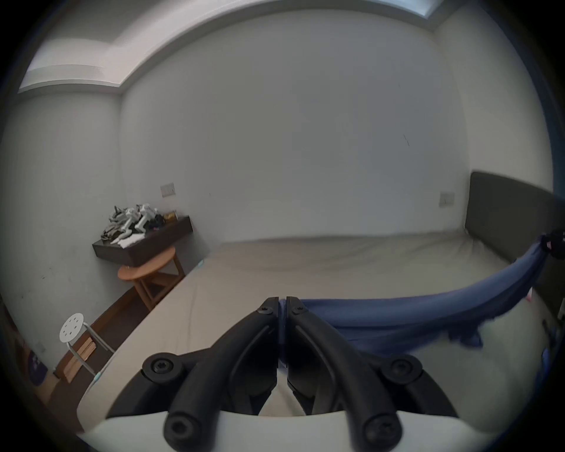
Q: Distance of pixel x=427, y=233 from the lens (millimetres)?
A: 915 millimetres
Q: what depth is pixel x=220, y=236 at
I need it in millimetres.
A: 1231 millimetres
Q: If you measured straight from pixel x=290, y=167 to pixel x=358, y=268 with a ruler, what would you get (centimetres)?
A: 68.5 centimetres
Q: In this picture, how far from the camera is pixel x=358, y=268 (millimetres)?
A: 734 millimetres
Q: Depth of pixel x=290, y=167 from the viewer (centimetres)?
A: 97.1 centimetres
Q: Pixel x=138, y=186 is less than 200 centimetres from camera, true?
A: Yes
